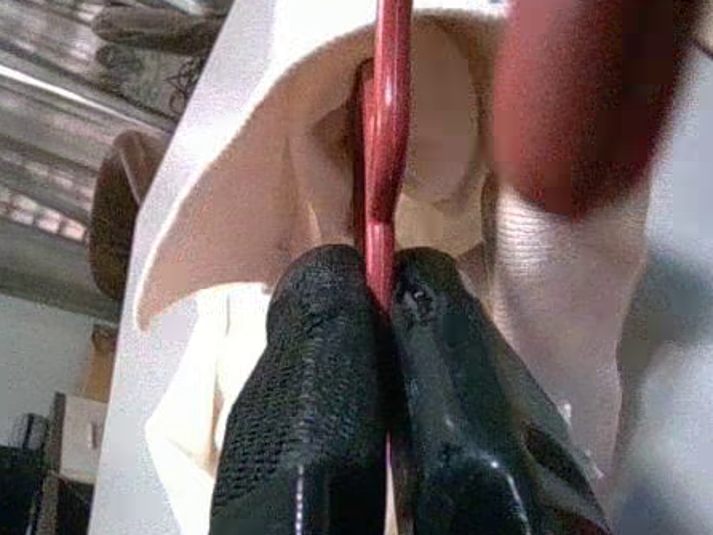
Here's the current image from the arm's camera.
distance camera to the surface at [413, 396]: 2.6in.
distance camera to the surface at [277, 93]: 4.5in.
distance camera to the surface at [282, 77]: 4.4in.
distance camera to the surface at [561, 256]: 4.8in.
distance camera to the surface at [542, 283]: 4.9in.
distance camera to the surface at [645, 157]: 3.9in.
